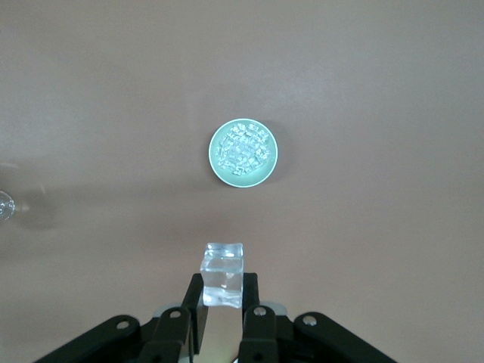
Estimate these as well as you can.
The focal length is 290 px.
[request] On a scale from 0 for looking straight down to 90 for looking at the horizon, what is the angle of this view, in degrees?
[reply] 10 deg
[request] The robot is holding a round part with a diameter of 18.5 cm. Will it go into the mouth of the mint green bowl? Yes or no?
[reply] No
